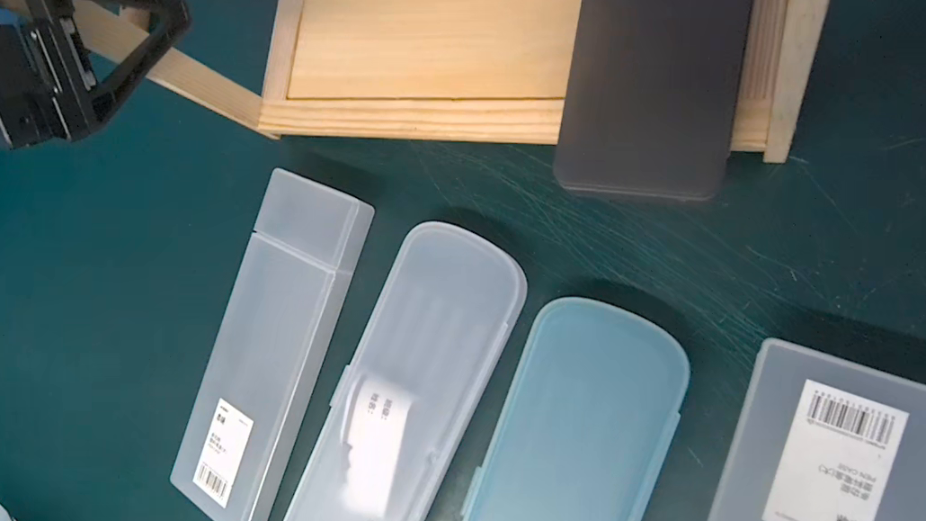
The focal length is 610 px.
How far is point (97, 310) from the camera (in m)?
0.507
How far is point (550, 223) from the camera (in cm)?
32.7
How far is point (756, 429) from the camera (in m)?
0.248
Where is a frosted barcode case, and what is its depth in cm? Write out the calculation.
Pixel: (310, 229)
Endpoints: (211, 518), (325, 186)
Size in pixels = sqrt((325 - 211)^2 + (518 - 186)^2) = 351 px
True size ≈ 21.4 cm
Depth = focal length * true size / size in pixels = 610 * 21.4 / 351 = 37.2 cm
